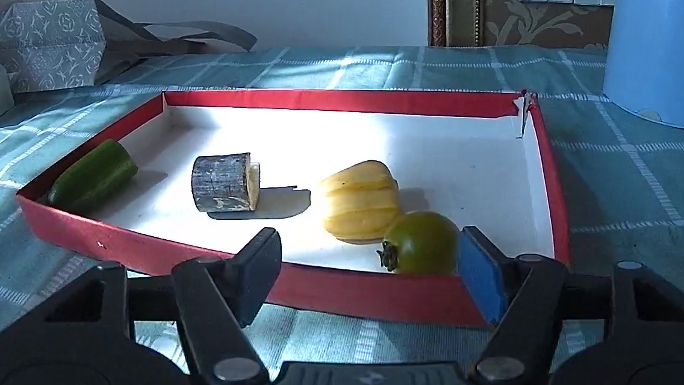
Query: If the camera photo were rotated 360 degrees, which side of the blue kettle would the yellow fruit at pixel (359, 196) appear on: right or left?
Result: left
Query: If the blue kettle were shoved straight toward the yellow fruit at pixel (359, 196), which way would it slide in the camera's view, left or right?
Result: left
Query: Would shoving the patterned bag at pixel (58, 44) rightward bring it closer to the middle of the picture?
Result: yes
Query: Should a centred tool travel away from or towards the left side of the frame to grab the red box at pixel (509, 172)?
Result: away from
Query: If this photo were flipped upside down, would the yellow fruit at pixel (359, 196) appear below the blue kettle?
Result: no
